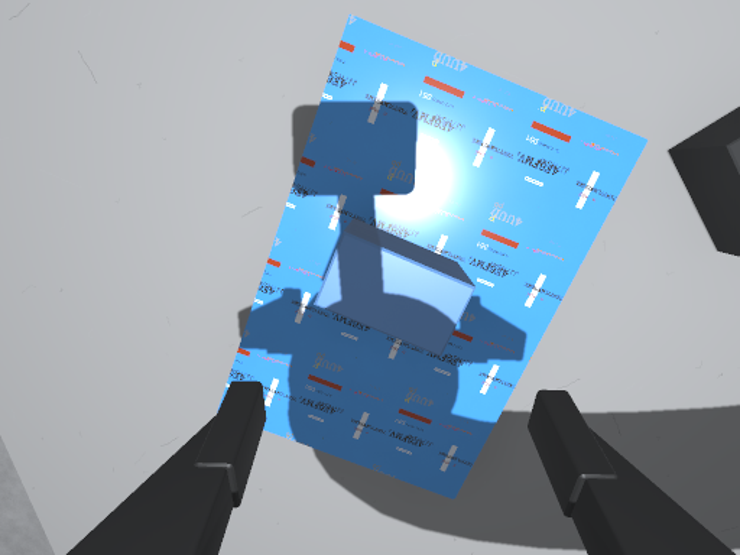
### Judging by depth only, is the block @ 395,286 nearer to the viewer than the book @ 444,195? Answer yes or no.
Yes.

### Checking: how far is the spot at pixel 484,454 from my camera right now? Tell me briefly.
Roughly 0.278 metres.

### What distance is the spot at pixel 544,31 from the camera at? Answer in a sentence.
The spot at pixel 544,31 sits about 0.215 metres away.

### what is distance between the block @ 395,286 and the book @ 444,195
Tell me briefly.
Looks like 0.069 metres.

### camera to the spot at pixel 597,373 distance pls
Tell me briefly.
Maybe 0.260 metres.

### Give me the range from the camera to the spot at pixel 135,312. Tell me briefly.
Approximately 0.265 metres.

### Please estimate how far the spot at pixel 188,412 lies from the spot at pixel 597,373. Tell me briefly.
About 0.269 metres, straight-line.

